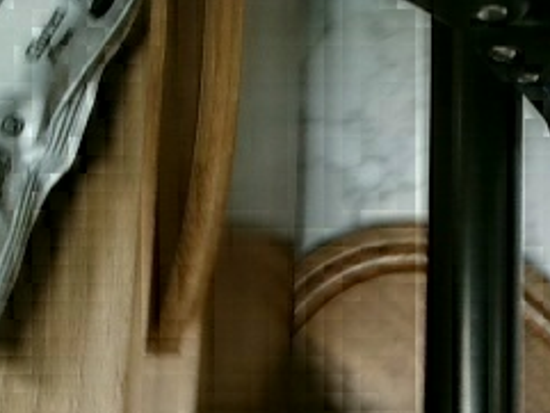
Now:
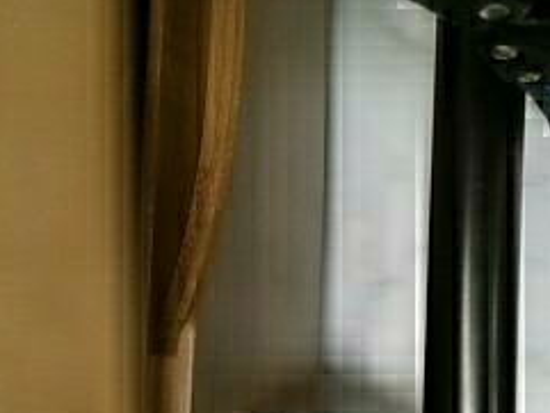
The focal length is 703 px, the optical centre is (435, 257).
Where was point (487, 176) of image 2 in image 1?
moved
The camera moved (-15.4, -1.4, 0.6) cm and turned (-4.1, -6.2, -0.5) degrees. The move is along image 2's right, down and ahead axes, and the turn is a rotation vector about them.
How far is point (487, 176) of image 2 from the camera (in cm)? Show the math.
Match in image 1: it moved, so can't triangulate
Estimated depth ≈ 12.2 cm
